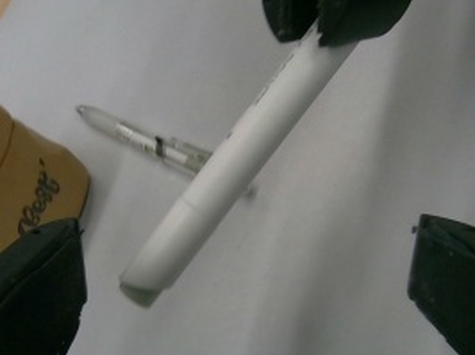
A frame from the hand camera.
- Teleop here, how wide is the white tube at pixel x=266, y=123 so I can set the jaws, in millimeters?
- 11 millimeters.
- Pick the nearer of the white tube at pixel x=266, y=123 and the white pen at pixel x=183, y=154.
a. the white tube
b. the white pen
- a. the white tube
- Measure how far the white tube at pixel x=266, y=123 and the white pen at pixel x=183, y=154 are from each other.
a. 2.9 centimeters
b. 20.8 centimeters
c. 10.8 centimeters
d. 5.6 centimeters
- c. 10.8 centimeters
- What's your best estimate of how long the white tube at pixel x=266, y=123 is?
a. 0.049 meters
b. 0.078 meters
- b. 0.078 meters
